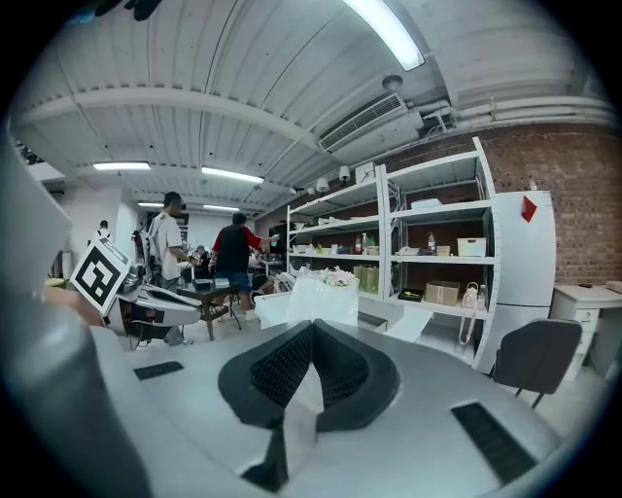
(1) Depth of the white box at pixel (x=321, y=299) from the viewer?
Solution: approximately 0.4 ft
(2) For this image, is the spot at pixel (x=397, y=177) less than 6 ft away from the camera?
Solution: yes
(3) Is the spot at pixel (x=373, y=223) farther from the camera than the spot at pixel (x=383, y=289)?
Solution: yes
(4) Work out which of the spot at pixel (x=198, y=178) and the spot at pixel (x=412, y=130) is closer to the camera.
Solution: the spot at pixel (x=412, y=130)
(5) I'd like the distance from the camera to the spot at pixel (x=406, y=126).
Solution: approximately 4.2 ft
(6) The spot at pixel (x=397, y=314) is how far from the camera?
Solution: approximately 1.7 ft
